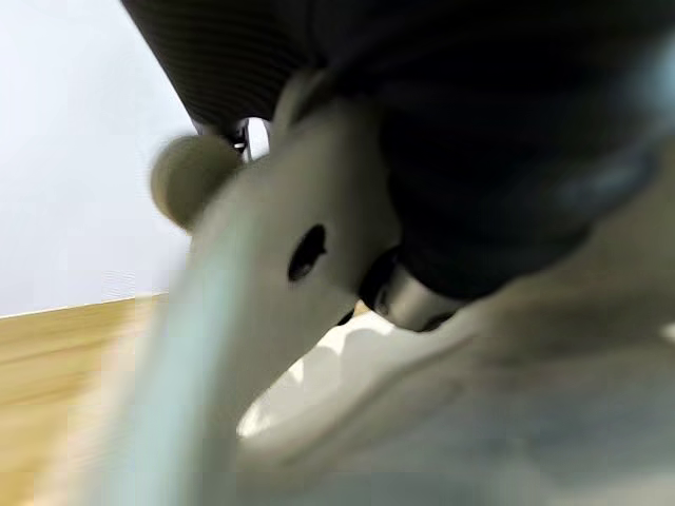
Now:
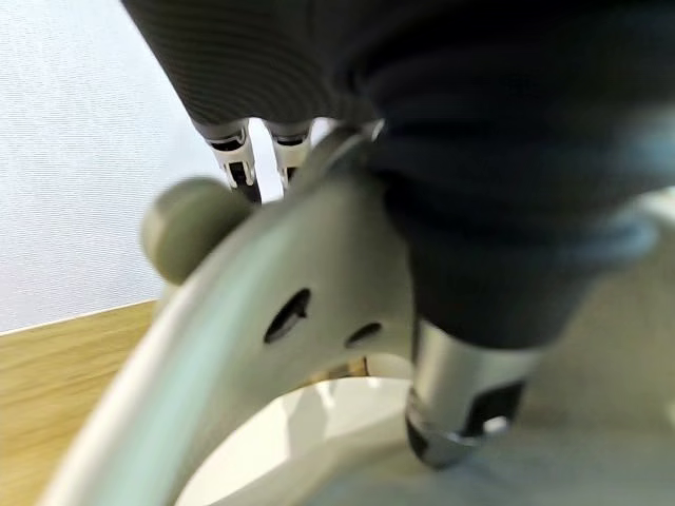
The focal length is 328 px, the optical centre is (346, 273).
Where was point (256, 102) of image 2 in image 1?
on the gripper
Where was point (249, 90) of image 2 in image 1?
on the gripper
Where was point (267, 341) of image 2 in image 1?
on the gripper
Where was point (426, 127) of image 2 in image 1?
on the gripper
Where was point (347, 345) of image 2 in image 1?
on the gripper
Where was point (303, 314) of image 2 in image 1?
on the gripper
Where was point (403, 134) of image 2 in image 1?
on the gripper
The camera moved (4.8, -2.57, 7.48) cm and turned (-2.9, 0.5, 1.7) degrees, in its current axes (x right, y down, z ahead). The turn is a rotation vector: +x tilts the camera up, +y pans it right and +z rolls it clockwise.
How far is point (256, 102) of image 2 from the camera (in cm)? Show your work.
In image 1: it moves with the camera, so can't triangulate
Estimated depth ≈ 8.0 cm
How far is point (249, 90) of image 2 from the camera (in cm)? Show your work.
In image 1: it moves with the camera, so can't triangulate
Estimated depth ≈ 7.6 cm
